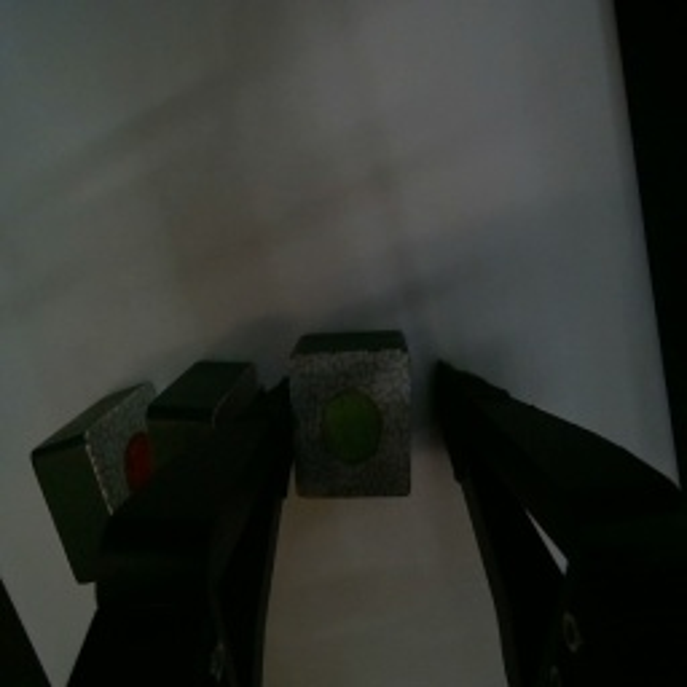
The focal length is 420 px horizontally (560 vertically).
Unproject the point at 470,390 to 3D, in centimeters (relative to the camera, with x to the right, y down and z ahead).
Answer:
(3.7, 1.0, 12.1)

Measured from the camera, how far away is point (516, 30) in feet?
0.41

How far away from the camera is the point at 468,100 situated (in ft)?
0.43

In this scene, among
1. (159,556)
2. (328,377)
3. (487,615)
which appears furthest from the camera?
(487,615)

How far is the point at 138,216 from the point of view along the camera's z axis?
0.490 ft

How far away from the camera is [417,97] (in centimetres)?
13.2

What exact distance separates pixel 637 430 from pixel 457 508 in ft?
0.21

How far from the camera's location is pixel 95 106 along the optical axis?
14.5 cm

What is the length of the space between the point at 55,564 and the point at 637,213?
24.5 centimetres

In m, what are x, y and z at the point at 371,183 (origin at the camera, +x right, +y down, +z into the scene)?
(0.009, -0.040, 0.138)

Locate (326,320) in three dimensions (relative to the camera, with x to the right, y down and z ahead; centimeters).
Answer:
(-0.6, -0.6, 14.8)

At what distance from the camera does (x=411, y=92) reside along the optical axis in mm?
132

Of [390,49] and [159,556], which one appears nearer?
[159,556]

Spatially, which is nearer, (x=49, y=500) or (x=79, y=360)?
(x=49, y=500)

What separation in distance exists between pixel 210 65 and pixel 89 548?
123 mm

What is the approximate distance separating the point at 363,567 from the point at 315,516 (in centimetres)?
2.4

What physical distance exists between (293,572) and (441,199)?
11.9cm

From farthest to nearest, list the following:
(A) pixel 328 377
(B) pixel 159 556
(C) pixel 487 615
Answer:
(C) pixel 487 615 > (A) pixel 328 377 > (B) pixel 159 556

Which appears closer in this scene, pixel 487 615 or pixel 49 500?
pixel 49 500

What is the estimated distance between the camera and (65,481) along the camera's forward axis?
0.13 metres

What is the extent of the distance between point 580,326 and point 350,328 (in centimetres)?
7.6

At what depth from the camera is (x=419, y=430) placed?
0.493ft

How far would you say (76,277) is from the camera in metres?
0.16
